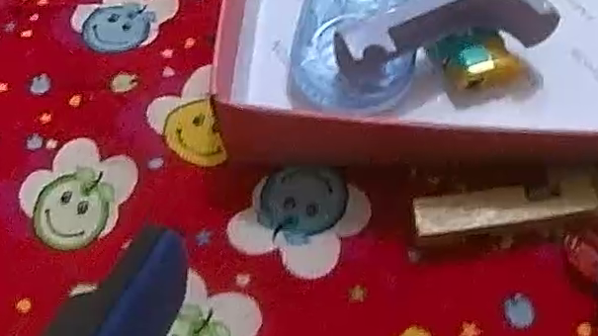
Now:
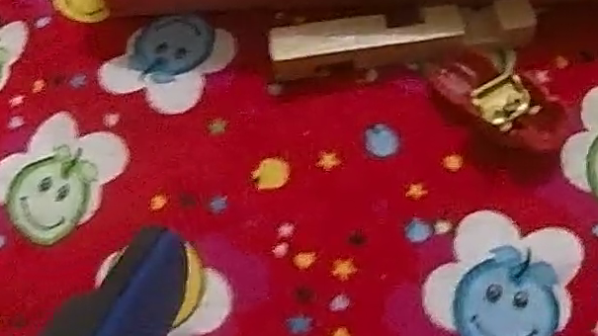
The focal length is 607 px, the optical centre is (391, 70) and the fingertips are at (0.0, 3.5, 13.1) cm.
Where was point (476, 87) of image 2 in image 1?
out of view
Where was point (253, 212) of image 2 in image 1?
out of view
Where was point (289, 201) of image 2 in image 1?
out of view
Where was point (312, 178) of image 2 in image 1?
out of view
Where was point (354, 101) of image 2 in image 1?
[492, 270]
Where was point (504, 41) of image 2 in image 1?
out of view
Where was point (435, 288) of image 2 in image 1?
out of view
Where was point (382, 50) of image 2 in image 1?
[522, 224]
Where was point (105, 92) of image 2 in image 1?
[235, 250]
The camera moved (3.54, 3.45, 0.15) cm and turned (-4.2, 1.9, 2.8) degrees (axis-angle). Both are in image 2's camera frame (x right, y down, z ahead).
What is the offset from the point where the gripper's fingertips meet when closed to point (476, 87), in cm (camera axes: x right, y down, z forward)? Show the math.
In image 1: out of view, so can't triangulate
Depth by eye ≈ 16.4 cm
Right of the camera = (x − centre x) × depth ÷ focal length = (476 − 391) × 16.4 ÷ 607 = 2.3 cm
Down from the camera = (y − centre y) × depth ÷ focal length = (87 − 70) × 16.4 ÷ 607 = 0.5 cm
Offset = (right, down, depth) − fingertips = (2.3, 0.5, 16.4) − (0.0, 3.5, 13.1) = (2.3, -3.0, 3.3) cm
Between the fingers? no
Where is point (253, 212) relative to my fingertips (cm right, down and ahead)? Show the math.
In image 1: out of view, so can't triangulate
Depth by eye ≈ 14.8 cm
Right of the camera ≈ -3.5 cm
Down from the camera ≈ 3.6 cm
Offset = (right, down, depth) − fingertips = (-3.5, 3.6, 14.8) − (0.0, 3.5, 13.1) = (-3.5, 0.1, 1.7) cm
Between the fingers? no
